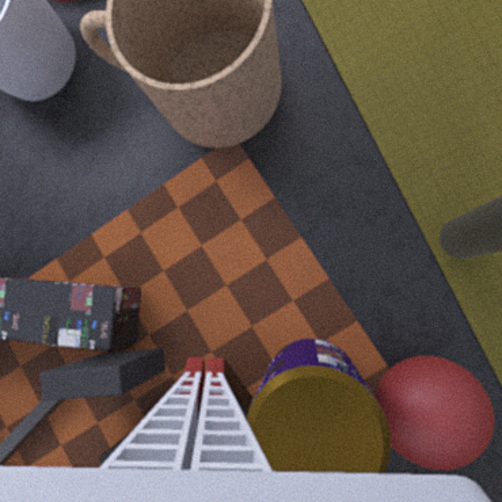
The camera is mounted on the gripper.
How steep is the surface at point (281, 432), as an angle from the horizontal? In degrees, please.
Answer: 0°.
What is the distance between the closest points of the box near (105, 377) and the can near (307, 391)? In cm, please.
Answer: 8.0 centimeters.
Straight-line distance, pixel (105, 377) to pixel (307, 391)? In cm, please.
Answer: 12.7 centimeters.
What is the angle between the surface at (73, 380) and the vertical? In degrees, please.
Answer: 90°.
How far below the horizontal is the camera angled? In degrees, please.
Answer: 81°.
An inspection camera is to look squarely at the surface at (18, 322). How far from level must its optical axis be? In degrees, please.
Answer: 90°.
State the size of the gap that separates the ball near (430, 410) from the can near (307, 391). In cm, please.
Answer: 0.6 centimeters.
